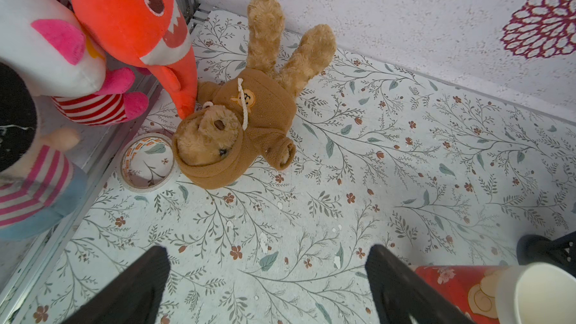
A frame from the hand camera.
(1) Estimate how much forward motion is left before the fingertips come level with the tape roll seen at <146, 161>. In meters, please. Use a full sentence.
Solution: Moving straight along its axis, the tool tip reaches the level of the tape roll seen at <146, 161> after 0.237m.
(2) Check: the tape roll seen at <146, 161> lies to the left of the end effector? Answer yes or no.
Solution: Yes.
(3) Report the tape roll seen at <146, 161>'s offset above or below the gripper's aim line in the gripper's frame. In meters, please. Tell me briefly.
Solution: Move the gripper 0.111m down.
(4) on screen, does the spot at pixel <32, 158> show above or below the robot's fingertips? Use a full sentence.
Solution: In the picture, the spot at pixel <32, 158> is above the robot's fingertips.
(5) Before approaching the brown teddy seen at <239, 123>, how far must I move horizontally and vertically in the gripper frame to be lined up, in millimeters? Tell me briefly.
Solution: You'd move 46mm left and 34mm down.
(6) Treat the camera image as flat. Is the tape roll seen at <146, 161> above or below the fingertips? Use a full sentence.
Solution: The tape roll seen at <146, 161> appears above the fingertips in the camera image.
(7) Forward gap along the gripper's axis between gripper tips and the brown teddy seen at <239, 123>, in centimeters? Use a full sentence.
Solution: In the gripper's forward direction, the gap from the tips to the brown teddy seen at <239, 123> measures 20.8cm.
